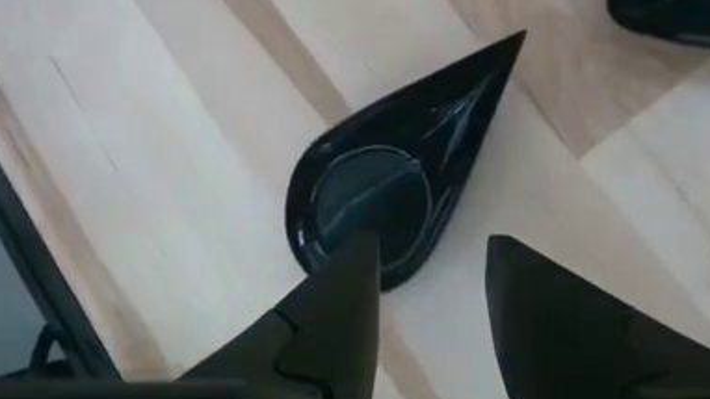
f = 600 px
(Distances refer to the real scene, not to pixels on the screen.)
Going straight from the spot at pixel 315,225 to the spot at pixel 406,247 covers 29 millimeters.
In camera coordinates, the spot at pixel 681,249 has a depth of 160 millimeters.
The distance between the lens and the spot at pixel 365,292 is 83 millimeters.
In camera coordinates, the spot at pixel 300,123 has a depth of 208 millimeters.
